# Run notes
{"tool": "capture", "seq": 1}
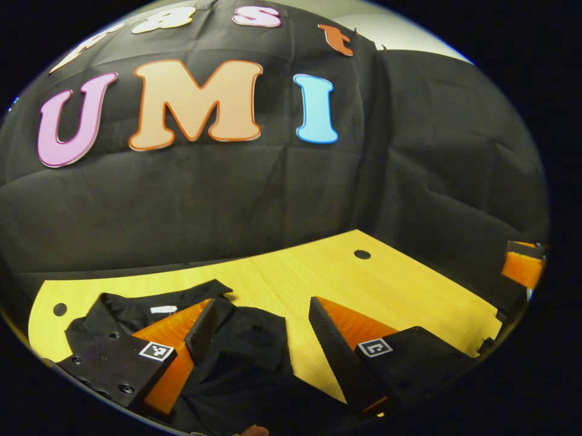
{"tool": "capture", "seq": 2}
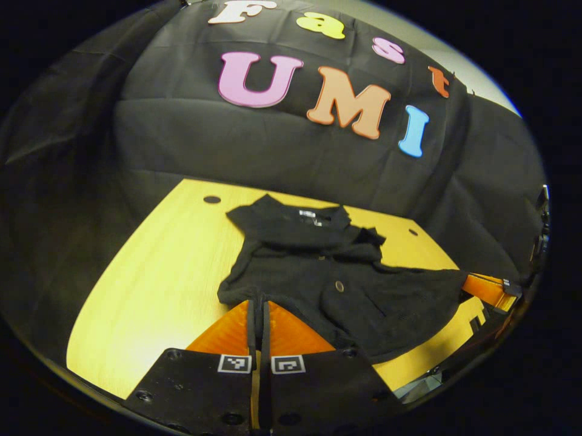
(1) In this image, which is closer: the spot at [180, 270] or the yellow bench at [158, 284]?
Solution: I'd say the yellow bench at [158, 284].
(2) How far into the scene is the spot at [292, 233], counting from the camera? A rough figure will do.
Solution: I'd say 0.39 m.
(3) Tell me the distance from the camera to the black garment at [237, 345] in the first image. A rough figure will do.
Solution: Approximately 0.23 m.
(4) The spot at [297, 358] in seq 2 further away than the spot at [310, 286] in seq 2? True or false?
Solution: False
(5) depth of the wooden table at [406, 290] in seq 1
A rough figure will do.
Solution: It's 0.37 m away.
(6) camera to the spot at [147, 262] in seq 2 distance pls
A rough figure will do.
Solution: The camera is 0.25 m from the spot at [147, 262] in seq 2.
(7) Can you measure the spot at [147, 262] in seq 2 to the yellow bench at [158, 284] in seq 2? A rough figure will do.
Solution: Somewhere around 0.06 m.
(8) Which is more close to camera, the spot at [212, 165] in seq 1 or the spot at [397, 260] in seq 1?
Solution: The spot at [212, 165] in seq 1 is nearer.
